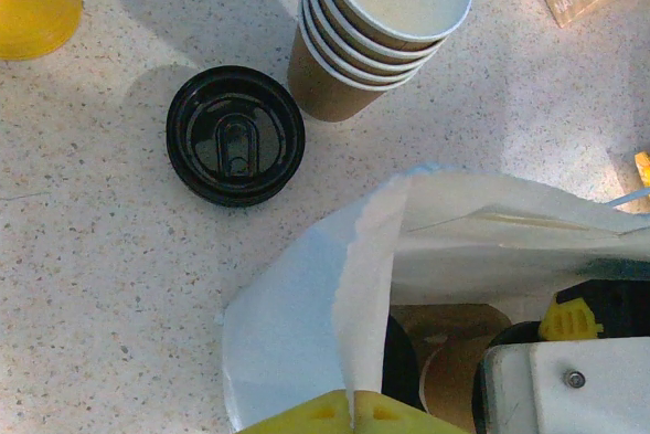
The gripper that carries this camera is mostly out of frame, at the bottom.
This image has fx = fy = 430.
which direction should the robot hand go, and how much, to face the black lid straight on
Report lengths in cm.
left 8.4 cm / up 1.2 cm
